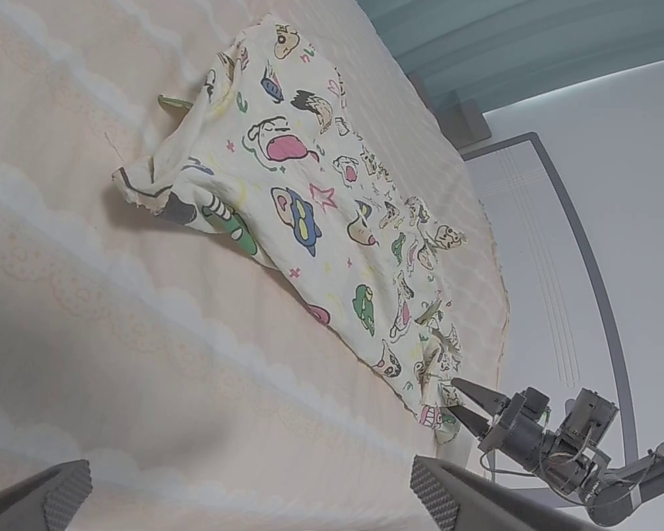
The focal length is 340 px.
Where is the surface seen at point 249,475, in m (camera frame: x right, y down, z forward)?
(-0.042, 0.117, 0.166)

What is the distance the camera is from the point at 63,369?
96 mm

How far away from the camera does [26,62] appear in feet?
0.33

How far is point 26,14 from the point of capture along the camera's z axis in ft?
0.33

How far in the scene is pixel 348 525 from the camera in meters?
0.28

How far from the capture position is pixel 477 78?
166.1cm

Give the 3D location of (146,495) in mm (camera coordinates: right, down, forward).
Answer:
(-77, 101, 114)

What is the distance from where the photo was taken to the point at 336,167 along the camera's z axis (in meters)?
0.35

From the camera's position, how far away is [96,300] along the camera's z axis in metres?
0.11

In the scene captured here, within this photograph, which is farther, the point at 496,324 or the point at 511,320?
the point at 511,320

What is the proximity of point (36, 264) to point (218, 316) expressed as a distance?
3.67 inches

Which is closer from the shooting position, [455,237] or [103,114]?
[103,114]

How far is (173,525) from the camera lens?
0.13m

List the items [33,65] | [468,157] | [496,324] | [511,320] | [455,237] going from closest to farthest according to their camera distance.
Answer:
[33,65]
[455,237]
[496,324]
[511,320]
[468,157]

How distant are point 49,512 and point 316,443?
0.638 ft

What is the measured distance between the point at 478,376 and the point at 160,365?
76.2 cm

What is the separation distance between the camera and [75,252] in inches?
4.35

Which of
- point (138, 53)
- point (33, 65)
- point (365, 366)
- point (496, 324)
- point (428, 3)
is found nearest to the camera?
point (33, 65)

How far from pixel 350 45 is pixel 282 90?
487 millimetres

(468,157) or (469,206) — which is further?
(468,157)

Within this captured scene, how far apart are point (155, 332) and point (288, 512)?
160 millimetres

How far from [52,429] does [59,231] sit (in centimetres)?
7.7

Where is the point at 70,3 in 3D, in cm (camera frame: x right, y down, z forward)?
(-13.1, -15.1, 12.6)
